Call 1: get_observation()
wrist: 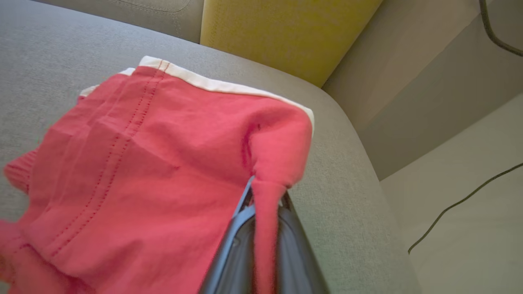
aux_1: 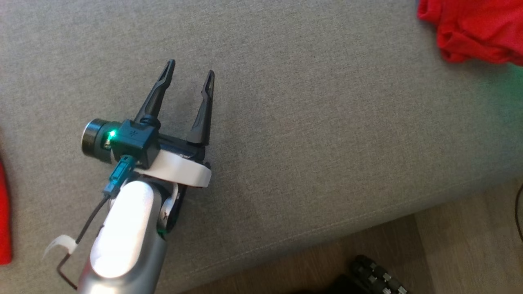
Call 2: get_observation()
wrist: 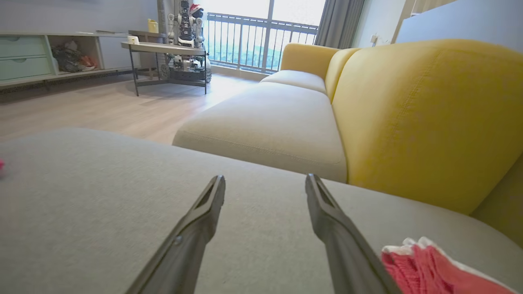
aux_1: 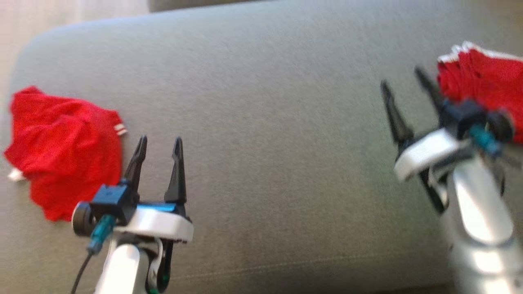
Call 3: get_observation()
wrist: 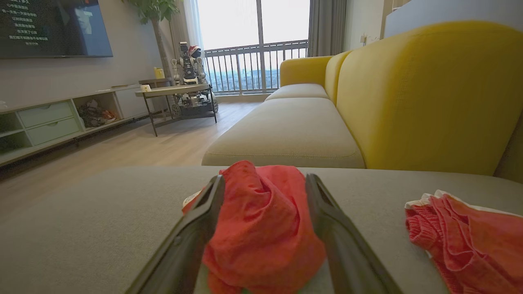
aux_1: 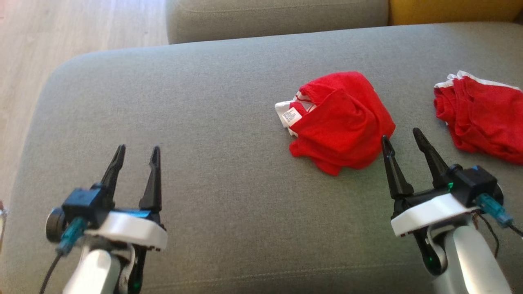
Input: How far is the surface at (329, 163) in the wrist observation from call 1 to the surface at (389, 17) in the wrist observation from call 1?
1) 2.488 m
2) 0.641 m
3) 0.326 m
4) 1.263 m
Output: 3
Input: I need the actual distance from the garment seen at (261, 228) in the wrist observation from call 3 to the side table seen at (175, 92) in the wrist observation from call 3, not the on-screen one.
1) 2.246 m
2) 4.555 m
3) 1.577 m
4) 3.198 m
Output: 1
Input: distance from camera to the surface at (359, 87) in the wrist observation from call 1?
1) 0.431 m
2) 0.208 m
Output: 1
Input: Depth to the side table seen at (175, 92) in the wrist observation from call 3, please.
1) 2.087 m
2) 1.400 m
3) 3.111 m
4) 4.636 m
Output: 1
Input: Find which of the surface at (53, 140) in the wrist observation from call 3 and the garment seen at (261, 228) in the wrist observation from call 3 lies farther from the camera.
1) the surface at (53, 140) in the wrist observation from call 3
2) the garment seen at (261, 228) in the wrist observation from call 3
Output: 1
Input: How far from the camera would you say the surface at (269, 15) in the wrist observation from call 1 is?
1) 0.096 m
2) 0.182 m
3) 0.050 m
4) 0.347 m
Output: 4
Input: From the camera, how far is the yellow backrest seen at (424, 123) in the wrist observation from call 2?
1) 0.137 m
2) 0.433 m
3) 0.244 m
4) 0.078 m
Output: 2
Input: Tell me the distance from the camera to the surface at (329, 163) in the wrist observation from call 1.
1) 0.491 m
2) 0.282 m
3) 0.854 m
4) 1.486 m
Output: 2
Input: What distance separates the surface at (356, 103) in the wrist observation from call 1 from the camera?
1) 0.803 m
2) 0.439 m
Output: 2
